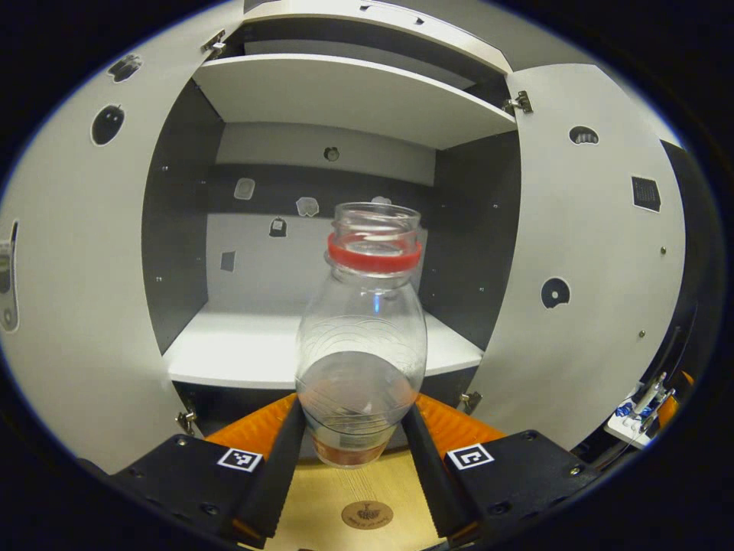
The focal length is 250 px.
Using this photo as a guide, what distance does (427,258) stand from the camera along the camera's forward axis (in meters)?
0.569

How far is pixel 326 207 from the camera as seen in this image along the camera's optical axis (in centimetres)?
48.3

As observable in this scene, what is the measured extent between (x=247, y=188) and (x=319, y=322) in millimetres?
452

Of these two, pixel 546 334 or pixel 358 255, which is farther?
pixel 546 334

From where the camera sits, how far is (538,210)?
10.45 inches

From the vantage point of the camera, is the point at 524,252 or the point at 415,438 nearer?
the point at 415,438

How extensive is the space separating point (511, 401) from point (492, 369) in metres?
0.069

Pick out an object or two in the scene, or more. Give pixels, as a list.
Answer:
- uncapped clear plastic bottle (361, 337)

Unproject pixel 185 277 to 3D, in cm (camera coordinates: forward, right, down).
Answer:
(31.9, -29.4, 0.2)

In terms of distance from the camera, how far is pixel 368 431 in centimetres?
9.8

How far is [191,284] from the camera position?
34.7 centimetres

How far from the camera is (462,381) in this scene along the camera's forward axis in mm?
375

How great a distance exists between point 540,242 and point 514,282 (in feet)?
0.250

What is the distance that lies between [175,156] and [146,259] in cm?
16.2

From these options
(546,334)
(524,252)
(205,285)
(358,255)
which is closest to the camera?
(358,255)

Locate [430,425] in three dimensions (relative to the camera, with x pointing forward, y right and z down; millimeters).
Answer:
(92, 31, 80)

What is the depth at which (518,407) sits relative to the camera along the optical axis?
24.9 centimetres

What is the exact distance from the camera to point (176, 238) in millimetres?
274
